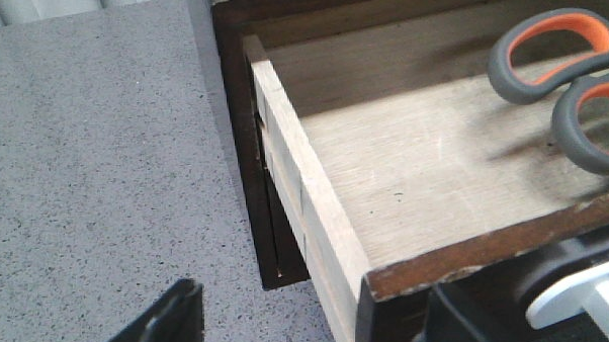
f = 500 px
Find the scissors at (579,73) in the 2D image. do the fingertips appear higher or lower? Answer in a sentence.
The fingertips are lower in the 2D image.
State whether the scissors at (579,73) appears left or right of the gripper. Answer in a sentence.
Horizontally, the scissors at (579,73) is offset from the gripper to the right.
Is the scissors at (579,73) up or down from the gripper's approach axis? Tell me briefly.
Move the gripper up.
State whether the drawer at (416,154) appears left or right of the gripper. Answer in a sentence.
Horizontally, the drawer at (416,154) is offset from the gripper to the right.
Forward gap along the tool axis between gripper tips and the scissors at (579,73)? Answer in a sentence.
The remaining forward travel before the fingers are even with the scissors at (579,73) is 12.7 cm.
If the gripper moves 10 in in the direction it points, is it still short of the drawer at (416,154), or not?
No.
